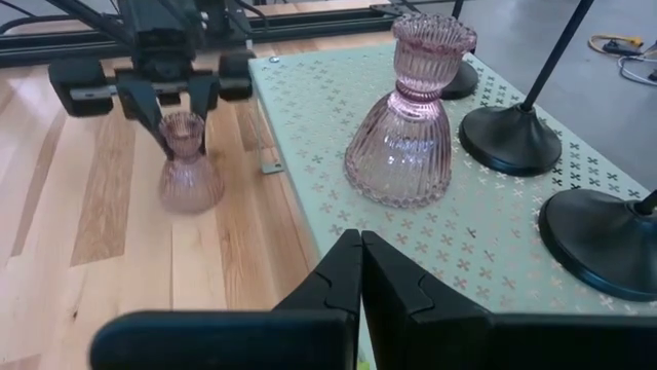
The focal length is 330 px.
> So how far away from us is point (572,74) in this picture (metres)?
2.436 m
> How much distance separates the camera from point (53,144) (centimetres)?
41.5 cm
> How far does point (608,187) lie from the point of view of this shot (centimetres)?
21.6 cm
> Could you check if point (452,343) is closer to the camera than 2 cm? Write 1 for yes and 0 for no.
0
